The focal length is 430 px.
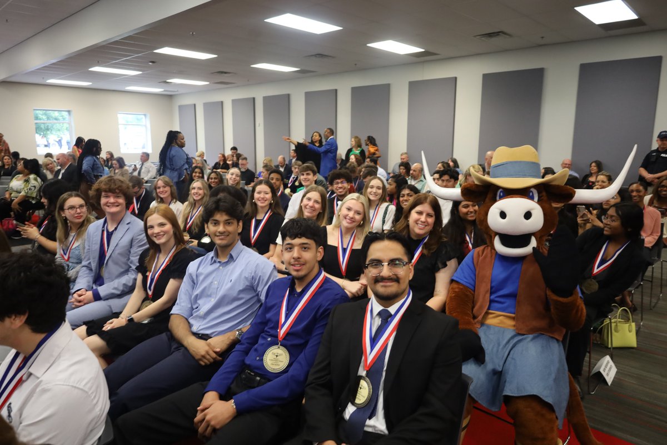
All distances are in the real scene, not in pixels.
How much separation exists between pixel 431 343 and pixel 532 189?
3.08 feet

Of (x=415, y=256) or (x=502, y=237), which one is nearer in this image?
(x=502, y=237)

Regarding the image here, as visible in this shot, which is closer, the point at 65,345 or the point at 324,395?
the point at 65,345

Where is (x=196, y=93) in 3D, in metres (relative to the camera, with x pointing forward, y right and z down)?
(16.08, -5.16, -4.87)

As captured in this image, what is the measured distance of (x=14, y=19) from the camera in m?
7.48

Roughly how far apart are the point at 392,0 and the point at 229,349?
486cm

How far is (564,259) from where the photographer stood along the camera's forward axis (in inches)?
67.2

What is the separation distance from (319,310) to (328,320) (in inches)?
4.5

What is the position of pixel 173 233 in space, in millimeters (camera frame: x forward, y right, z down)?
(2762, -1034, 74)

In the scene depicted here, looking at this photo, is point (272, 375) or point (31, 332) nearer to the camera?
point (31, 332)

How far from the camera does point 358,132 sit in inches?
436

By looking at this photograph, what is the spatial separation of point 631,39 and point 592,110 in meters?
1.21

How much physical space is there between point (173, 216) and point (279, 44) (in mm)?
6181

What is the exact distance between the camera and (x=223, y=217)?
96.5 inches

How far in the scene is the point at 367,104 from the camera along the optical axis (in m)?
10.8

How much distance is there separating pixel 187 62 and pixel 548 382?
10073 mm

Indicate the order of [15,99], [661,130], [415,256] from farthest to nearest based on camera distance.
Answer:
[15,99] → [661,130] → [415,256]

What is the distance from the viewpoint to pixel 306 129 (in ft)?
40.4

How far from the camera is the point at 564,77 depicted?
7828 millimetres

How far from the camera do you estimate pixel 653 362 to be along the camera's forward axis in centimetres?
327

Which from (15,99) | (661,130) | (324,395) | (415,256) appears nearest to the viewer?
(324,395)

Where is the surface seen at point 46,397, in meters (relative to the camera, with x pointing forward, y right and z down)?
(1.23, -0.82, 0.50)

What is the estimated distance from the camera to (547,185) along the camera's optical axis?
2051 millimetres
